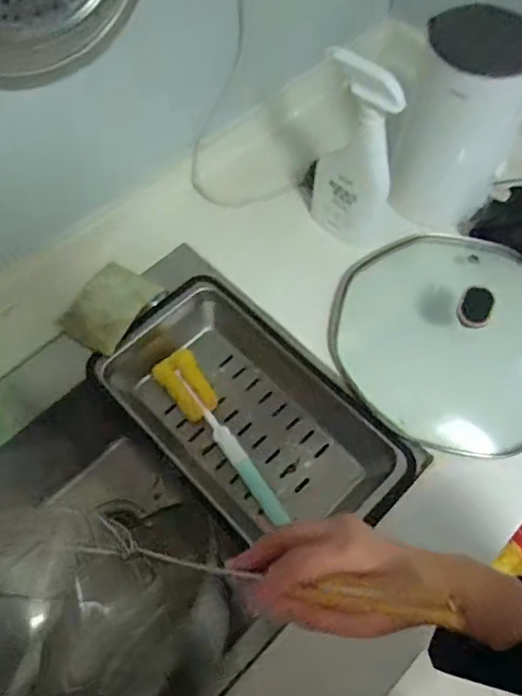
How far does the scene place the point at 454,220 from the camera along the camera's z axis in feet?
2.577

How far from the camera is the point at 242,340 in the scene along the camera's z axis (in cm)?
77.7

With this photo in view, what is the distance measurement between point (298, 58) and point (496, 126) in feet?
1.451

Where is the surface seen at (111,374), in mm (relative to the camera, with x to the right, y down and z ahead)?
(-191, 34, 710)

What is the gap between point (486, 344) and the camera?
2.480 ft

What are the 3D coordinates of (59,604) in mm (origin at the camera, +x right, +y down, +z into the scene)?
(-234, 299, 647)

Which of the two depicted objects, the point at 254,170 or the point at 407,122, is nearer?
the point at 407,122

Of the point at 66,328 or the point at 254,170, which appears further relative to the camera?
the point at 254,170

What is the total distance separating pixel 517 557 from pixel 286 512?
82.1cm

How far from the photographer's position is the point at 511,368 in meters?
0.752

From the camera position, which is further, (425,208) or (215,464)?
(425,208)

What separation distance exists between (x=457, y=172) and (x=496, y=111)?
0.100 meters

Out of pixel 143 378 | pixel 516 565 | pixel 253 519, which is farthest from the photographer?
pixel 516 565

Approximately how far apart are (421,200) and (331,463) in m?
0.391

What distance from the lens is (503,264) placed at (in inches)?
28.77

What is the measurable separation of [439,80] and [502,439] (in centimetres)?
47.2

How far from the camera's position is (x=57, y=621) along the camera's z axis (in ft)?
2.104

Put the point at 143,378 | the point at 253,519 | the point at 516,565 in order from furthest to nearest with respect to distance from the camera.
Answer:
1. the point at 516,565
2. the point at 143,378
3. the point at 253,519

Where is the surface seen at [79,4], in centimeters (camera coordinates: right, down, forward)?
(-17.7, -33.5, 54.1)

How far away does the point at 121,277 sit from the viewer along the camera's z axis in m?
0.757

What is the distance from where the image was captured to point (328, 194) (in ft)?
2.467

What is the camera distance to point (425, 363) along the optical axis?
0.792 m

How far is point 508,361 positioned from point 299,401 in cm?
28.7
